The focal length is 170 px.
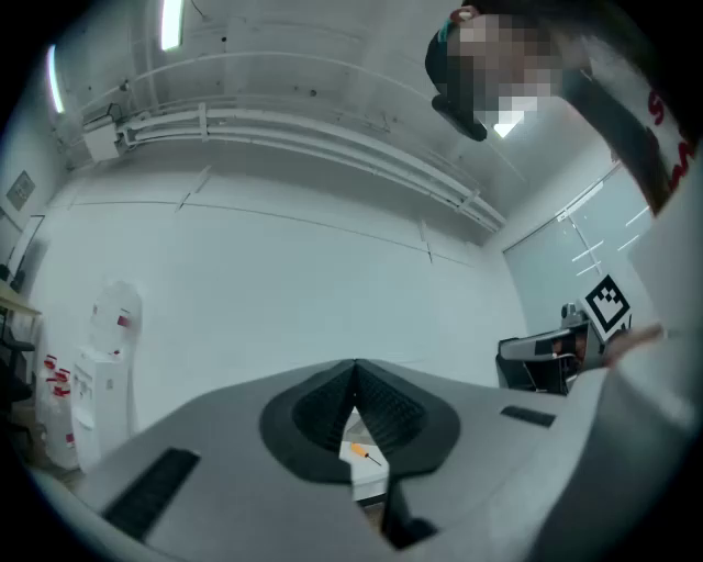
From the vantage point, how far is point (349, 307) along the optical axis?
3.314ft

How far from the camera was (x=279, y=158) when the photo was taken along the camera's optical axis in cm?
137.5

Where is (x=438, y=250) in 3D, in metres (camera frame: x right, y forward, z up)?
(0.891, 1.584, 0.310)

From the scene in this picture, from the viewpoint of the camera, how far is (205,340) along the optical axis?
0.656 m

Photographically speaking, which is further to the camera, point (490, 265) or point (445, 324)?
point (490, 265)

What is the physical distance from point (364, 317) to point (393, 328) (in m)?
0.221

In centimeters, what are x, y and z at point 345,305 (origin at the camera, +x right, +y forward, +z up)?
(-4.3, 100.7, -15.4)

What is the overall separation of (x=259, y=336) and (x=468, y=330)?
5.314 feet

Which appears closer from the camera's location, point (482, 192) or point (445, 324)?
point (445, 324)

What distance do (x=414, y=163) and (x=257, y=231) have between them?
53.69 inches

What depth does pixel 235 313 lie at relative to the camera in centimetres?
76.9

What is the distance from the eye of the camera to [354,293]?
3.475 feet

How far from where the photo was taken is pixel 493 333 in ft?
4.648

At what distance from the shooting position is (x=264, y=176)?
3.982ft

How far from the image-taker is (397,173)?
51.01 inches

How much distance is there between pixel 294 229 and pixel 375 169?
874 mm

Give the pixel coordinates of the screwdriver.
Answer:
(359, 450)

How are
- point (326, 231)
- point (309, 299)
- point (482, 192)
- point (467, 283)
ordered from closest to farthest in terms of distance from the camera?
point (309, 299) → point (326, 231) → point (467, 283) → point (482, 192)
